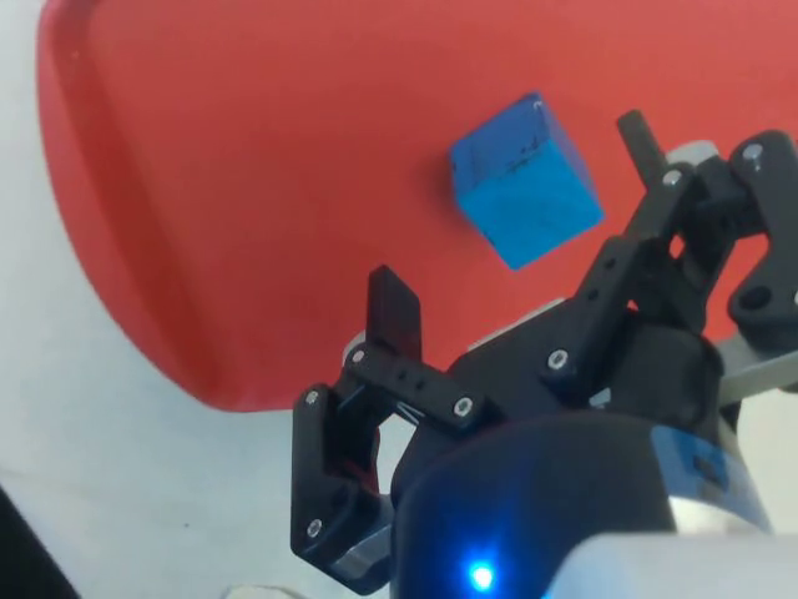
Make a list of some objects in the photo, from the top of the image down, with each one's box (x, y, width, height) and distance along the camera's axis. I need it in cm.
- red plastic tray: [39, 0, 759, 411], 37.4 cm
- blue cube: [450, 94, 153, 176], 31.9 cm

